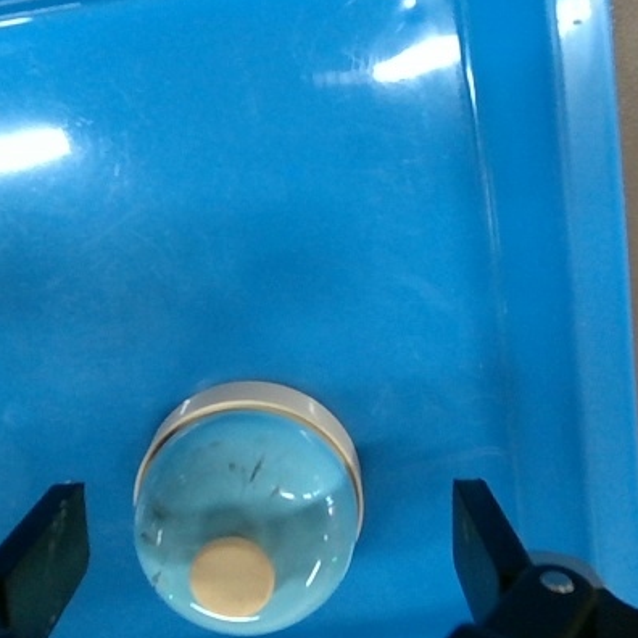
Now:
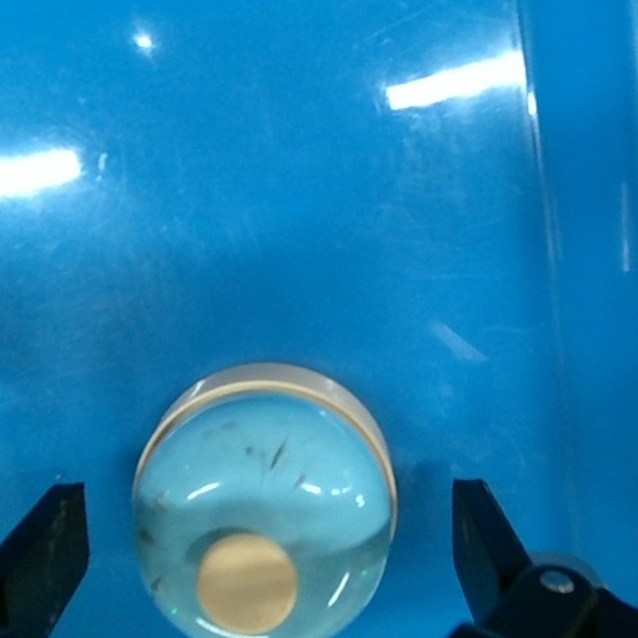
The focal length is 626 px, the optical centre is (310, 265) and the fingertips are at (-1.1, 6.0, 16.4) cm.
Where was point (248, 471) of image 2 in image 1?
[231, 483]
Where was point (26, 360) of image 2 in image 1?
[35, 383]
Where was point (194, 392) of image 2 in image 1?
[184, 409]
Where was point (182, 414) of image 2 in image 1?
[175, 430]
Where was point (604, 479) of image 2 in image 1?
[542, 472]
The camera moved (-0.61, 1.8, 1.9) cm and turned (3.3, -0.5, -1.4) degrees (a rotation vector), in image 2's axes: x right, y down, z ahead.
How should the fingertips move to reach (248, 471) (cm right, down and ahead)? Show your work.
In image 1: (231, 483)
Lens distortion: small
Corrected for the turn = (231, 483) rotated by (-3.3, 0.5, 1.4) degrees = (229, 522)
Disparity in y = 522 - 471 = 51 px
Pixels from centre = 522 - 265 = 257 px
Depth = (focal length * move down - pixels from centre * move ahead) / disparity = (626 * 1.8 - 257 * 1.9) / 51 = (1126.8 - 488.3) / 51 = 638.5 / 51 = 12.5 cm
Right of the camera = (x - centre x) * depth / focal length = (248 - 310) * 12.5 / 626 = -1.2 cm
Down from the camera = (y - centre y) * depth / focal length = (471 - 265) * 12.5 / 626 = 4.1 cm
From the fingertips = (right, down, depth) - fingertips = (-1.2, 4.1, 12.5) - (-1.1, 6.0, 16.4) = (-0.1, -1.9, -3.9) cm
Between the fingers? no
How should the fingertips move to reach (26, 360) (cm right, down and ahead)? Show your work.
In image 1: (35, 383)
Lens distortion: small
Corrected for the turn = (35, 383) rotated by (-3.3, 0.5, 1.4) degrees = (35, 413)
Disparity in y = 413 - 360 = 53 px
Pixels from centre = 413 - 265 = 148 px
Depth = (focal length * move down - pixels from centre * move ahead) / disparity = (626 * 1.8 - 148 * 1.9) / 53 = (1126.8 - 281.2) / 53 = 845.6 / 53 = 16.0 cm
Right of the camera = (x - centre x) * depth / focal length = (26 - 310) * 16.0 / 626 = -7.3 cm
Down from the camera = (y - centre y) * depth / focal length = (360 - 265) * 16.0 / 626 = 2.4 cm
From the fingertips = (right, down, depth) - fingertips = (-7.3, 2.4, 16.0) - (-1.1, 6.0, 16.4) = (-6.2, -3.6, -0.4) cm
Between the fingers? no
